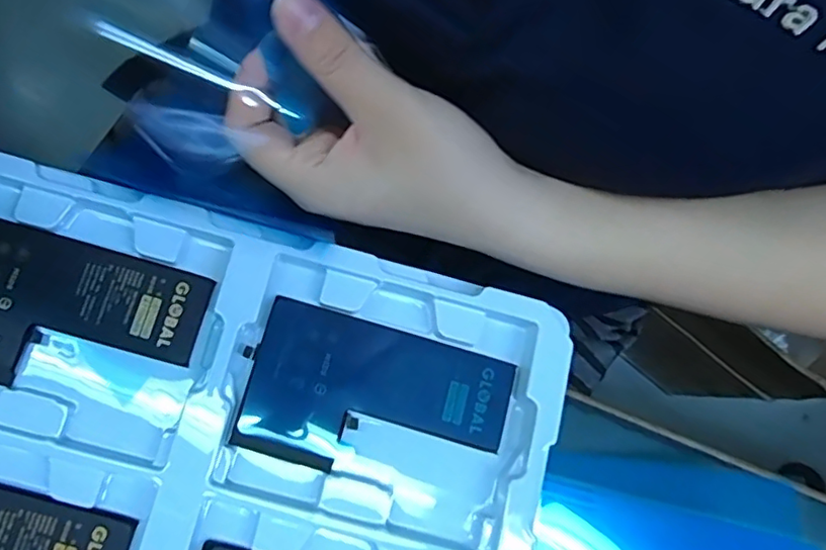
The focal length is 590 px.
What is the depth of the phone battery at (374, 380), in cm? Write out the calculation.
Edges: (250, 369), (500, 442)
Actual span ~ 11.0 cm
Span in the image = sqrt((500 - 250)**2 + (442 - 369)**2) = 260 px
Depth = focal length * actual span / span in the image = 590 * 11.0 / 260 = 25.0 cm
